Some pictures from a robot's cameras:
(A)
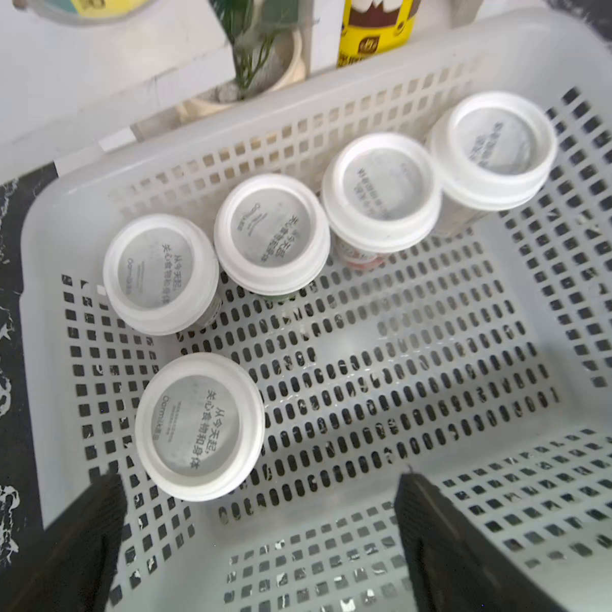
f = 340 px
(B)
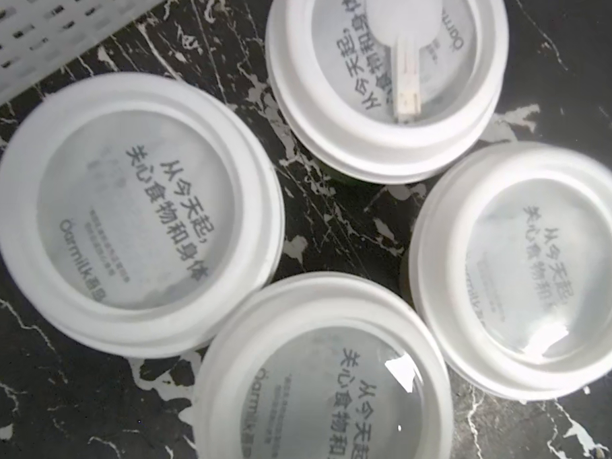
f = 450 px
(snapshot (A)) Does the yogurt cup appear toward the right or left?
left
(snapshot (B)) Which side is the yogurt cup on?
left
